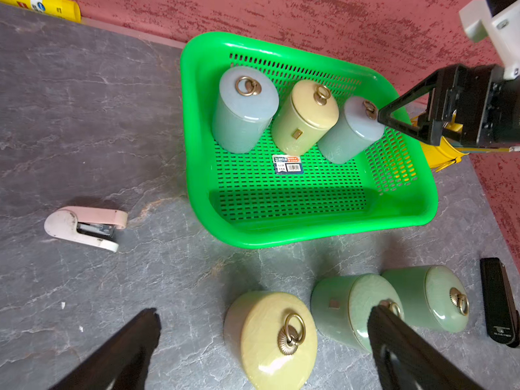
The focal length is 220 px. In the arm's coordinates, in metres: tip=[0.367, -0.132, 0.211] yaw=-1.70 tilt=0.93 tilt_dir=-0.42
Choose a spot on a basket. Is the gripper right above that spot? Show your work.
Basket: at (258, 209)
Going straight down, the gripper lands at: (204, 302)
Offset right in the image: about 0.065 m
Offset up in the image: about 0.119 m
Image right, in the arm's axes = (cos(yaw), sin(yaw)) = (cos(-1.70), sin(-1.70)) = (-0.129, -0.992)
Image up, in the arm's axes = (-sin(yaw), cos(yaw)) = (0.992, -0.129)
Move = offset right * image right + offset up * image up = 0.065 * (-0.129, -0.992) + 0.119 * (0.992, -0.129) = (0.110, -0.080) m
Target = tip + move = (0.367, -0.132) + (0.110, -0.080) = (0.477, -0.212) m
Length of the move = sqrt(0.110^2 + (-0.080)^2) = 0.136 m
Lined up (within 0.02 m)? 0.136 >= 0.02, so no
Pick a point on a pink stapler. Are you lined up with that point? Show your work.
Pink stapler: at (85, 225)
Going straight down, the gripper lands at: (204, 302)
Offset right in the image: about -0.134 m
Offset up in the image: about 0.071 m
Image right, in the arm's axes = (cos(yaw), sin(yaw)) = (cos(-1.70), sin(-1.70)) = (-0.129, -0.992)
Image up, in the arm's axes = (-sin(yaw), cos(yaw)) = (0.992, -0.129)
Move = offset right * image right + offset up * image up = -0.134 * (-0.129, -0.992) + 0.071 * (0.992, -0.129) = (0.088, 0.124) m
Target = tip + move = (0.367, -0.132) + (0.088, 0.124) = (0.455, -0.008) m
Length of the move = sqrt(0.088^2 + 0.124^2) = 0.152 m
Lined up (within 0.02 m)? 0.152 >= 0.02, so no
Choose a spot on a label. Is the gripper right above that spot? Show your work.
Label: at (286, 164)
Going straight down, the gripper lands at: (204, 302)
Offset right in the image: about 0.115 m
Offset up in the image: about 0.201 m
Image right, in the arm's axes = (cos(yaw), sin(yaw)) = (cos(-1.70), sin(-1.70)) = (-0.129, -0.992)
Image up, in the arm's axes = (-sin(yaw), cos(yaw)) = (0.992, -0.129)
Move = offset right * image right + offset up * image up = 0.115 * (-0.129, -0.992) + 0.201 * (0.992, -0.129) = (0.185, -0.140) m
Target = tip + move = (0.367, -0.132) + (0.185, -0.140) = (0.552, -0.272) m
Length of the move = sqrt(0.185^2 + (-0.140)^2) = 0.232 m
Lined up (within 0.02 m)? 0.232 >= 0.02, so no
